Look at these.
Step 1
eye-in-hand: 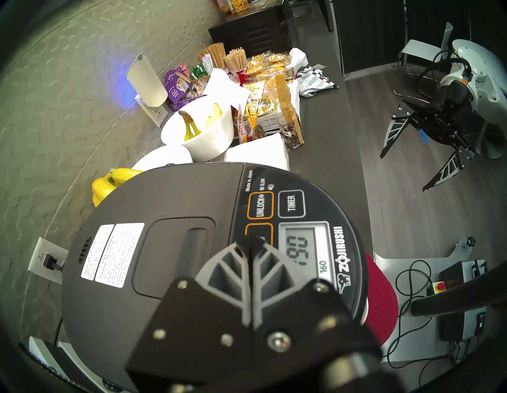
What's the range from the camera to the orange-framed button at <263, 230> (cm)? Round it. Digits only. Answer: 12
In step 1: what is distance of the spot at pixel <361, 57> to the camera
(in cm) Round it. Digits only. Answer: 197
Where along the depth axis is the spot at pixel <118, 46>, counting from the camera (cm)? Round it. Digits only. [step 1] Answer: 44
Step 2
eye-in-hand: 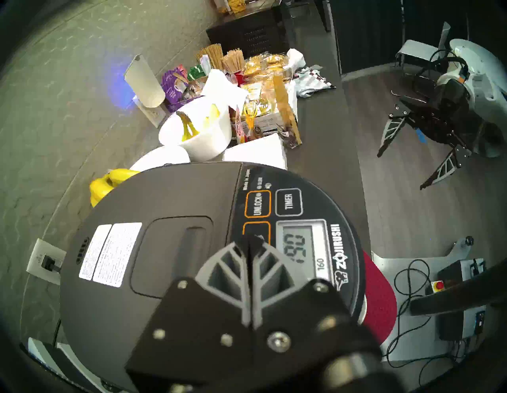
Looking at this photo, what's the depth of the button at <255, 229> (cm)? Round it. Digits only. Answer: 12
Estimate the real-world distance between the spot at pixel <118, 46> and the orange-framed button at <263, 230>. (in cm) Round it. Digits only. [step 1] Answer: 68
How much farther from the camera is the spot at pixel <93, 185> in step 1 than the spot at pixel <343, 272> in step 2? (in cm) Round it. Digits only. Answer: 26
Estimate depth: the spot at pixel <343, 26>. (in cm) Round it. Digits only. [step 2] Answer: 170
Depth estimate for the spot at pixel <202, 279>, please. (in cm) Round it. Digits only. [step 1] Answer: 8
